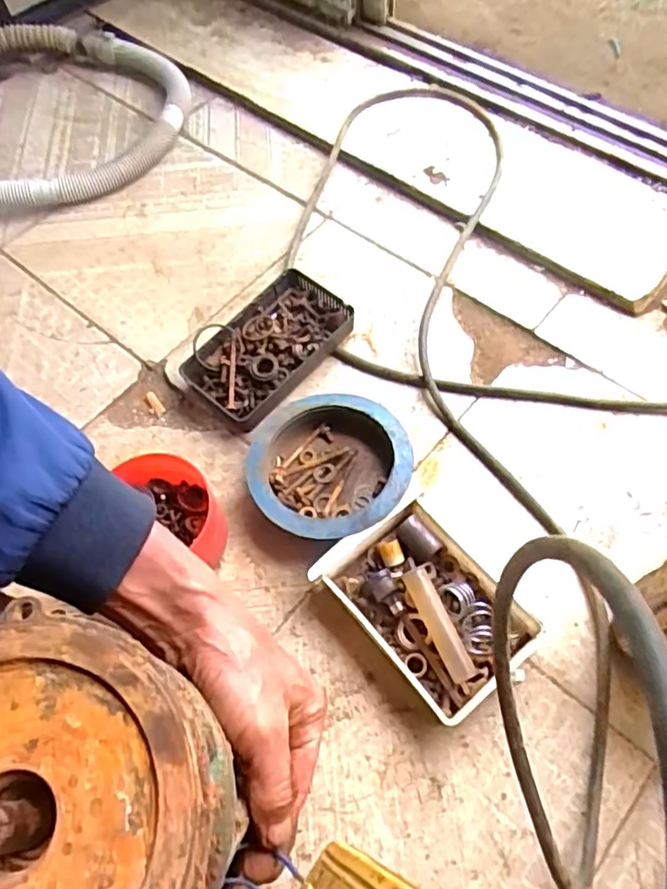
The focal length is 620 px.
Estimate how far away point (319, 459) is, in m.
0.57
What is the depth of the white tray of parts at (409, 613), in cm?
53.0
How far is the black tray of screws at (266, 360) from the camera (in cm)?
67.2
